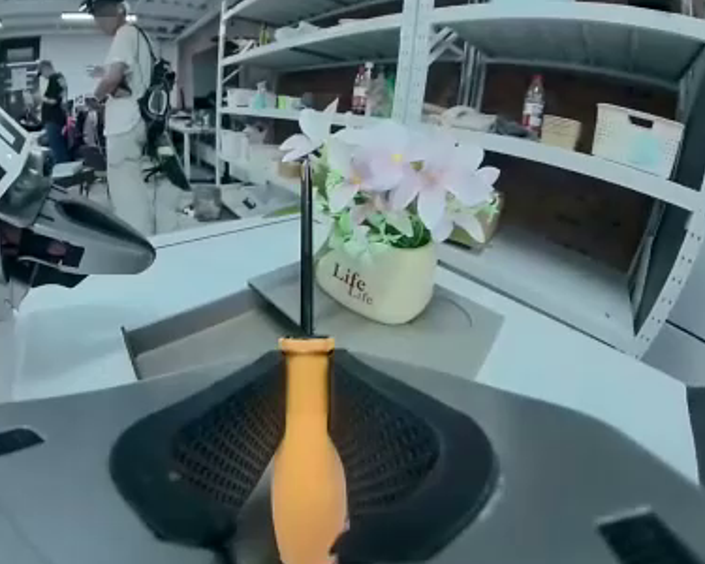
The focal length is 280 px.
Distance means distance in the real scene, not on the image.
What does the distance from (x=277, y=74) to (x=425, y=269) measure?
281.8cm

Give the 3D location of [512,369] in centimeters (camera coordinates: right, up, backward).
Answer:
(18.5, -10.6, -32.3)

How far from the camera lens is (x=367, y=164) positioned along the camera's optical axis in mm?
191

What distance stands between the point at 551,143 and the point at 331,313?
856 mm

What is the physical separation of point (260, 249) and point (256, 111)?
64.47 inches

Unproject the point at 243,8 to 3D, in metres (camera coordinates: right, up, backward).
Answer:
(-0.744, 1.957, -1.352)

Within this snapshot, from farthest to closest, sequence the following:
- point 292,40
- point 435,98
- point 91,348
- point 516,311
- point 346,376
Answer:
point 435,98 → point 292,40 → point 516,311 → point 91,348 → point 346,376

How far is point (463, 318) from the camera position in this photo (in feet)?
1.021

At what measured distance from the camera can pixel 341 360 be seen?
0.347 feet

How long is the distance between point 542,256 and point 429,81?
1.118m

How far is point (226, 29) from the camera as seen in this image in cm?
165.0

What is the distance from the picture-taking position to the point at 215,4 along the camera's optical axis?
2.635m

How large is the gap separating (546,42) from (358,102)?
2.641 feet

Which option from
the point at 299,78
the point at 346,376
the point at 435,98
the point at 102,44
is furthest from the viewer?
the point at 102,44

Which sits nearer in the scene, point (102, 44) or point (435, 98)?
point (435, 98)

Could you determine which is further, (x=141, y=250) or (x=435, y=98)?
(x=435, y=98)

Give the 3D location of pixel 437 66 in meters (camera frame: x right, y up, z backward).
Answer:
(0.523, 1.165, -1.293)

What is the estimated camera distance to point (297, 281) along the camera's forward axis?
0.323 meters

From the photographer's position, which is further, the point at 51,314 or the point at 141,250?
the point at 51,314

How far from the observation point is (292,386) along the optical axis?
0.368ft

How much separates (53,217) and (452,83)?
5.630ft

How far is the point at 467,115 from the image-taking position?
903 mm

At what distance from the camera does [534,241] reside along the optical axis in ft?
4.014
